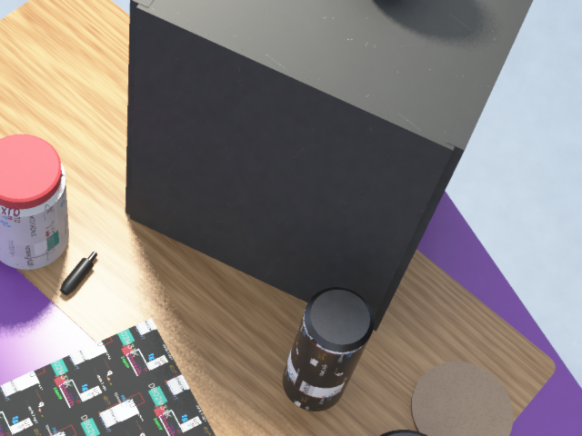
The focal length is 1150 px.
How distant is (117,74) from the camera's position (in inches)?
43.18

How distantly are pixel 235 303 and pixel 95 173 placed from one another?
17.9cm

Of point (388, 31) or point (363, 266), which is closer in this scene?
point (388, 31)

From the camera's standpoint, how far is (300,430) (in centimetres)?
94.5

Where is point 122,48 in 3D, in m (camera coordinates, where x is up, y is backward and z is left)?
(0.165, -1.113, 0.164)

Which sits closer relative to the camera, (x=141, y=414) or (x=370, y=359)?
(x=141, y=414)

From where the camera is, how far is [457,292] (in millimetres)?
1029

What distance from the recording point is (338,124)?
2.559ft

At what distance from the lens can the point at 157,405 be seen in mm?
924

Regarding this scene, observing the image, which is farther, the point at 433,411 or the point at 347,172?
the point at 433,411

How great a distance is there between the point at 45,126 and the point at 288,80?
1.210 ft

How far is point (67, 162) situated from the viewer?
1.041 m

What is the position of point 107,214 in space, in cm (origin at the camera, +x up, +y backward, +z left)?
(0.3, -102.0, 16.3)

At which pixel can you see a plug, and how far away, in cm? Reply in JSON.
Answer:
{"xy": [78, 274], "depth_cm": 97.4}

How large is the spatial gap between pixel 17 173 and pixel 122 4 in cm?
130.9

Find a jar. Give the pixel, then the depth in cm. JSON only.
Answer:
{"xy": [32, 203], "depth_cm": 89.0}

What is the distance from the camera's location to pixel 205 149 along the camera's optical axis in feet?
2.876

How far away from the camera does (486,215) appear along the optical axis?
2024 mm

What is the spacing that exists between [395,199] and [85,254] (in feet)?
1.025
